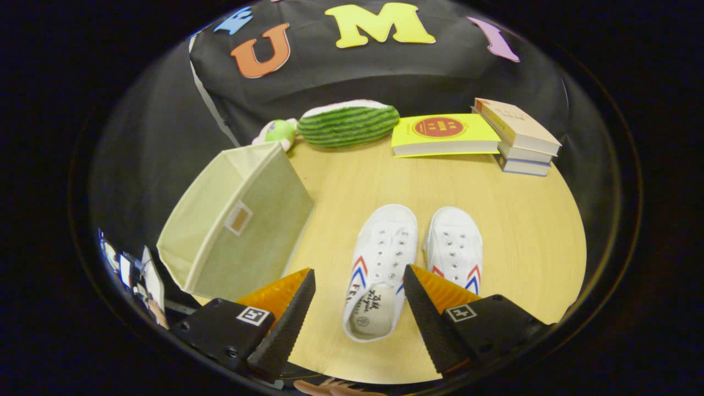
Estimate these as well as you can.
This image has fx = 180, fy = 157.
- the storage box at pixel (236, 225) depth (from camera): 175 millimetres
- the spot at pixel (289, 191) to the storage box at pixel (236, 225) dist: 115 millimetres
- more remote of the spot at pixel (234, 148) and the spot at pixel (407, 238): the spot at pixel (234, 148)
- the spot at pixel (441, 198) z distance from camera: 317 millimetres
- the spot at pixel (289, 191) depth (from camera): 271 millimetres
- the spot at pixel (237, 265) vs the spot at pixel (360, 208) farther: the spot at pixel (360, 208)
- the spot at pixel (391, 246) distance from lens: 227 millimetres
